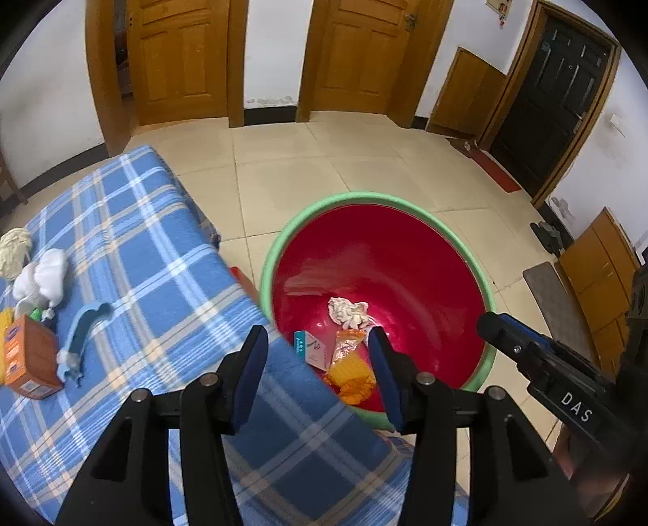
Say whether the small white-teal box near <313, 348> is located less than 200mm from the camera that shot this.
No.
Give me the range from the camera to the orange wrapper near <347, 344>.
About 404mm.
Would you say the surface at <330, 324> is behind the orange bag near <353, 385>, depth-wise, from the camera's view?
Yes.
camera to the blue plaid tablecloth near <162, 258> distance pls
About 169mm.
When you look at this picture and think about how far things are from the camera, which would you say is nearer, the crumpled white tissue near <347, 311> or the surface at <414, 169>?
The crumpled white tissue near <347, 311>.
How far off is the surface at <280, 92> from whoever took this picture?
About 1279mm.
